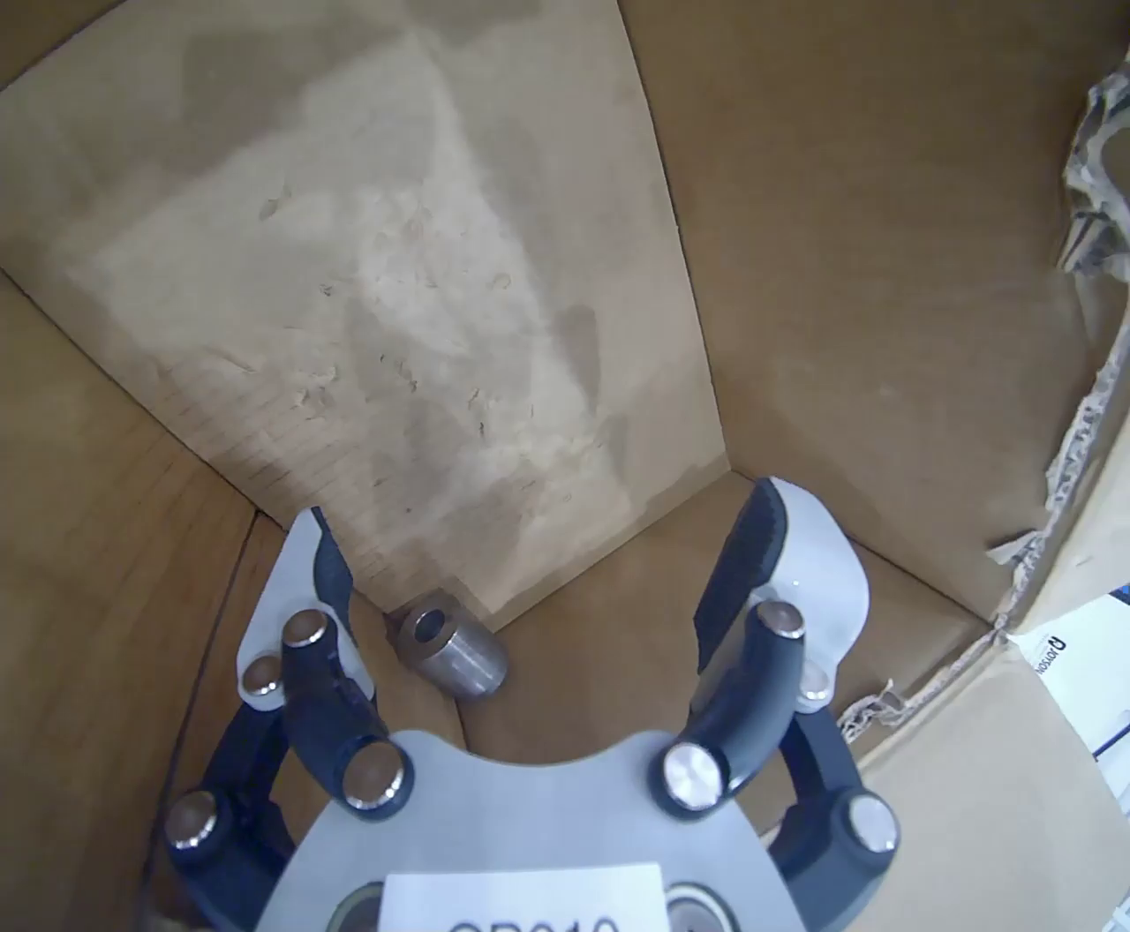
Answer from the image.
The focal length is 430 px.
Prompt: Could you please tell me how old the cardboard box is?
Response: I'm sorry, but I can't tell the box's age from the photo.

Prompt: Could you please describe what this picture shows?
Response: An open two-fingered gripper reaches into a worn cardboard box that has a hollow metal cylinder lying in one corner.

Prompt: What is the true length of the small metal cylinder at (450, 654), not its size in pixels?
Response: The length of the small metal cylinder at (450, 654) is about 6.6 cm.

